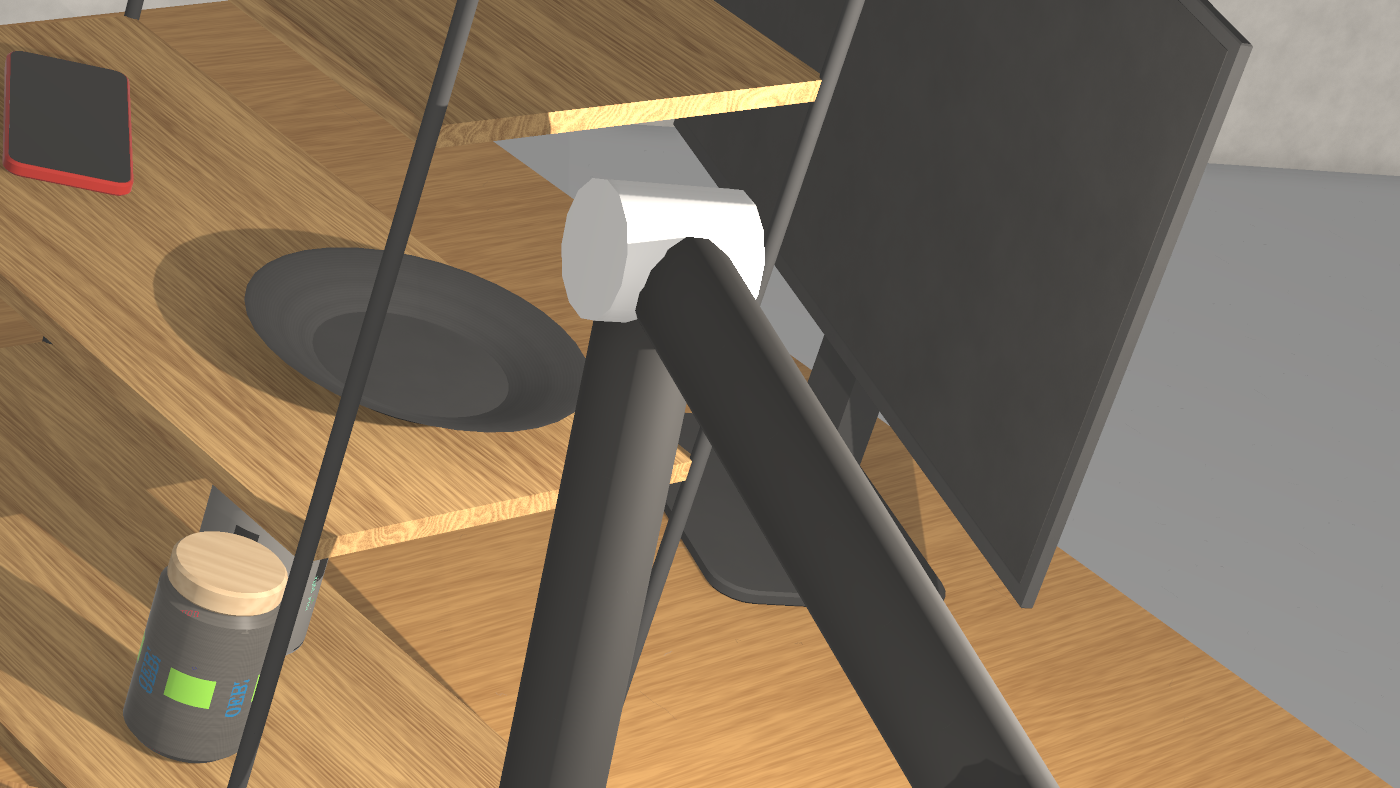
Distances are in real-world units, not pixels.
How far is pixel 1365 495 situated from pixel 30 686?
10.335 feet

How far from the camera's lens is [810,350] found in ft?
16.338

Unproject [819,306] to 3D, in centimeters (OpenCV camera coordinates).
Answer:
(7.7, -5.6, 258.5)

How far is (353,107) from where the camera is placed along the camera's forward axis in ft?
9.811

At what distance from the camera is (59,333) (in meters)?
2.059

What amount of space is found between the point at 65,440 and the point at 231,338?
35.2cm

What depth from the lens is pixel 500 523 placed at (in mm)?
2512

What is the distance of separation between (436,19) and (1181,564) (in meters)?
2.930

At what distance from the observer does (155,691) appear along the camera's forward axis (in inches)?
84.26

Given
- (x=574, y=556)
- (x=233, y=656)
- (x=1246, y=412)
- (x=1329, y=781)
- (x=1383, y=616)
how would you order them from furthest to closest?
1. (x=1246, y=412)
2. (x=1383, y=616)
3. (x=1329, y=781)
4. (x=233, y=656)
5. (x=574, y=556)

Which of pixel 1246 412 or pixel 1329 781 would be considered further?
pixel 1246 412

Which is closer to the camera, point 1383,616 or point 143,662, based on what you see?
point 143,662

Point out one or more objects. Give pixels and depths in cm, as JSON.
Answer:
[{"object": "monitor", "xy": [972, 244], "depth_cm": 241.5}, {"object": "plate", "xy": [427, 341], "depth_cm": 215.3}]

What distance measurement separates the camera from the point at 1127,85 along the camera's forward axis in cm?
227.1

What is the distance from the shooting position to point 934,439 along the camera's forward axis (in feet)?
8.002

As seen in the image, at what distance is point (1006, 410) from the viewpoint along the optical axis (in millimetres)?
2365

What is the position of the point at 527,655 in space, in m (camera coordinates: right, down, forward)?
(-0.081, 0.123, 1.894)

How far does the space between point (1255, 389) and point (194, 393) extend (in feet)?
11.100
